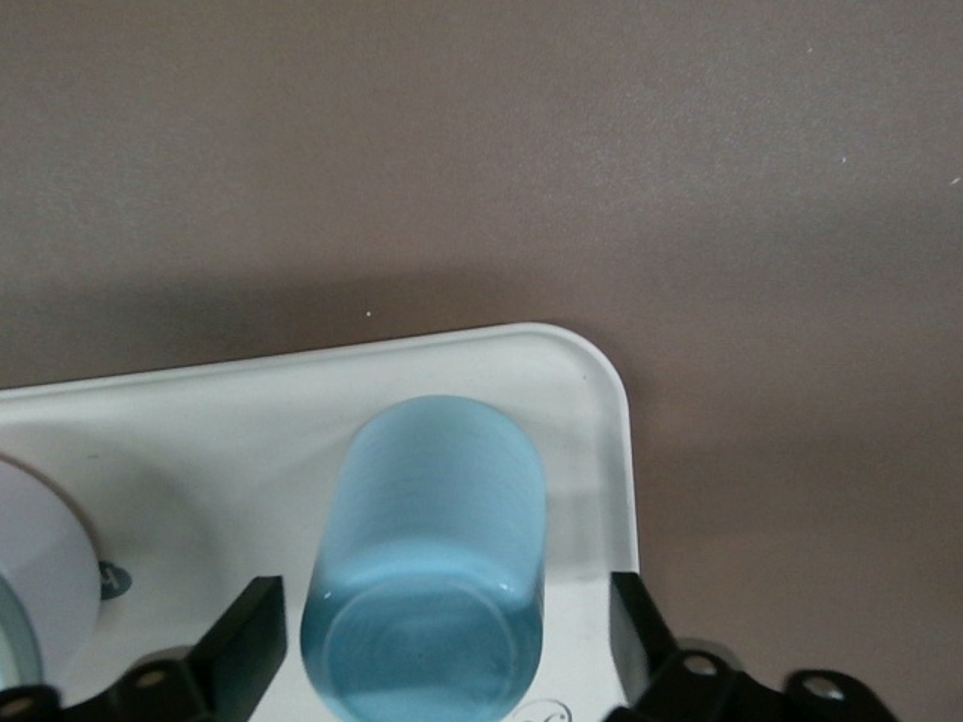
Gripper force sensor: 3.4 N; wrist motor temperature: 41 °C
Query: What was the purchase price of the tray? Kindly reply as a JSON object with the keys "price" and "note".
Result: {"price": null, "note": "The purchase price cannot be determined from the photo."}
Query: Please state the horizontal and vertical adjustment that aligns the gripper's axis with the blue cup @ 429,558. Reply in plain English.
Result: 2 mm left and 24 mm up, then it's aligned.
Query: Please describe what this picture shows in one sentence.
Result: A light blue cup lies between the two black jaws of a gripper on a white tray with rounded corners, with part of another pale object at the left edge and a plain brown surface beyond.
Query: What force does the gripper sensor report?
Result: The gripper force sensor reports 3.4 N.
